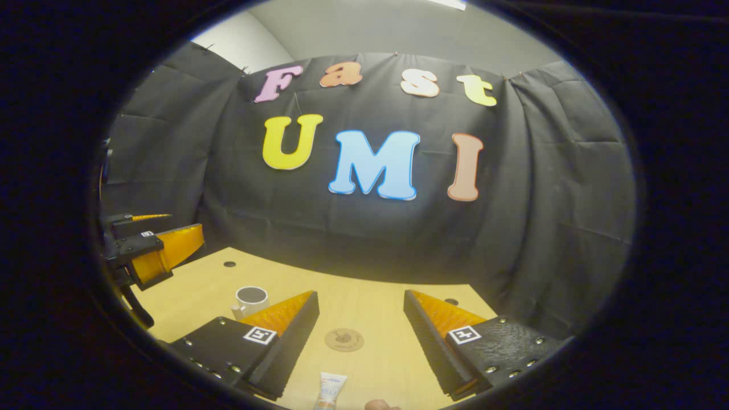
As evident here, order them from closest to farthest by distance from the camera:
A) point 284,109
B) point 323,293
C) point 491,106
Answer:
point 323,293 < point 491,106 < point 284,109

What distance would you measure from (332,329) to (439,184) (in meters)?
0.65

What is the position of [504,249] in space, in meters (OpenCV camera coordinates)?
(0.599, 0.193, 0.604)

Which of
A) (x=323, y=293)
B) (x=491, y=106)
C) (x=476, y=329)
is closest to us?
(x=476, y=329)

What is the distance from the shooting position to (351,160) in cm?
72.4

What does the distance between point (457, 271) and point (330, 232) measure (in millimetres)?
574

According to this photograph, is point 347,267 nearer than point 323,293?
No

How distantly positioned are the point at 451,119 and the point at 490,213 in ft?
1.59

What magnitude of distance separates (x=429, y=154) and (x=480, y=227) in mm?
396

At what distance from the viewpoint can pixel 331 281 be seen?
0.61 m

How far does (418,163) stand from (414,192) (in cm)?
12.9

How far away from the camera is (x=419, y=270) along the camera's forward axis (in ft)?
2.27

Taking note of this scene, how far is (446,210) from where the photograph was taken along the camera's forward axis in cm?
66.0

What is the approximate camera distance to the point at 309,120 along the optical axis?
746mm

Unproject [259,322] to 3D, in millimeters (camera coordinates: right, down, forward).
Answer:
(-64, 77, 77)

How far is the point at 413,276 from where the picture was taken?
2.280 ft

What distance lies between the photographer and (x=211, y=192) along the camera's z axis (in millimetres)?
805

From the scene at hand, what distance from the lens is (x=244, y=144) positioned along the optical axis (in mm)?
777

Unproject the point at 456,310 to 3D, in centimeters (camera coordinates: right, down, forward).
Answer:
(6.1, 7.6, 9.5)

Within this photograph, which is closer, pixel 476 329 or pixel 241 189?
pixel 476 329

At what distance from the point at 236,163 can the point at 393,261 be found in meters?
0.96

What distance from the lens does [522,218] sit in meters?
0.58

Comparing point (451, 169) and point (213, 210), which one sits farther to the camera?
point (213, 210)
